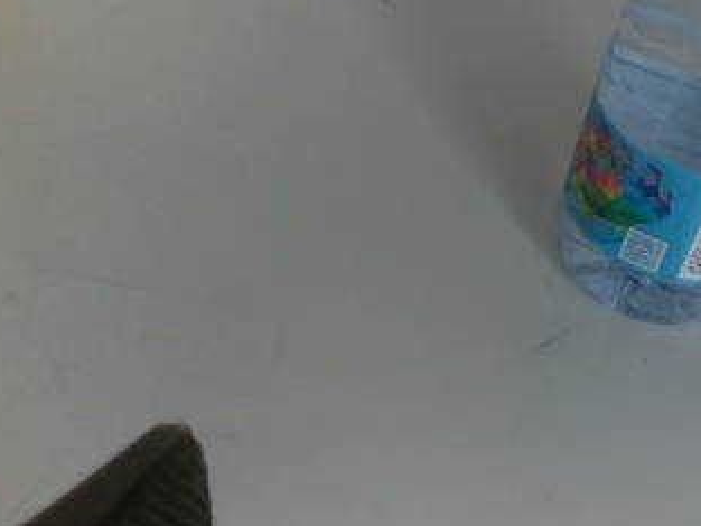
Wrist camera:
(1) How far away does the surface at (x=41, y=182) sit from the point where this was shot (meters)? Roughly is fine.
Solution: Around 0.31 meters
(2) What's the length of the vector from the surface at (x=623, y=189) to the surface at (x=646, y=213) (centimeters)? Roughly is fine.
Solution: Around 1 centimeter
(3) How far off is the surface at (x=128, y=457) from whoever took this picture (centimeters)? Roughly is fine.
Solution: Around 11 centimeters
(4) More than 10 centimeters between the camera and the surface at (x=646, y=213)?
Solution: Yes
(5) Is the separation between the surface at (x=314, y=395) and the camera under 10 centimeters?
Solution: No
